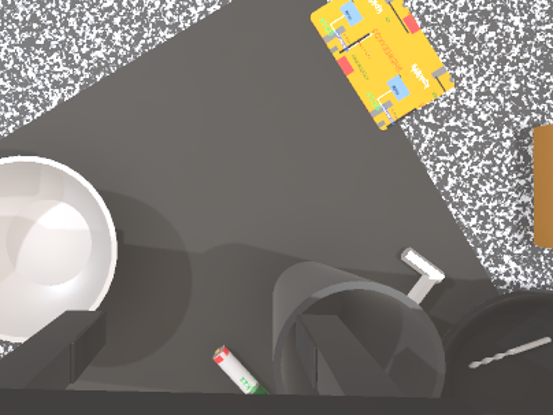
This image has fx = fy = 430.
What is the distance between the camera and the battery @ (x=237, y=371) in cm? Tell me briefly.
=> I'd estimate 26.4 centimetres.
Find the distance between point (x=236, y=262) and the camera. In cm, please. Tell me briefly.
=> I'd estimate 27.2 centimetres.
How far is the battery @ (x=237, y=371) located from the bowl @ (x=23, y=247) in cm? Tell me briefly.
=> approx 15.5 centimetres
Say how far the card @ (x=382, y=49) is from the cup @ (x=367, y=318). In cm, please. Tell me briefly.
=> Best guess: 16.3 centimetres.
